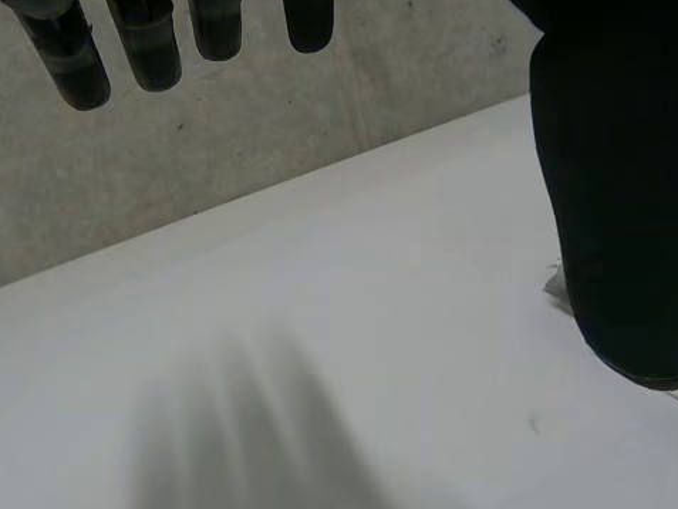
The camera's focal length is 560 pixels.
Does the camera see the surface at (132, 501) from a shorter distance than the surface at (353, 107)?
yep
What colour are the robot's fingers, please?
Black
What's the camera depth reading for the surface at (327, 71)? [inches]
The surface at (327, 71) sits about 26.3 inches away.
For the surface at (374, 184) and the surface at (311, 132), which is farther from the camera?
the surface at (311, 132)
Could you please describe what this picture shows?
A black robotic hand is held above a plain white surface, with a mottled grey concrete-like area beyond its edge and a small grey object partly hidden behind the thumb.
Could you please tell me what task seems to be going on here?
The robot hand is open over a nearly bare surface, possibly reaching for something, but the exact task isn't clear.
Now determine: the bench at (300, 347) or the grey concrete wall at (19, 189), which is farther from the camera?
the grey concrete wall
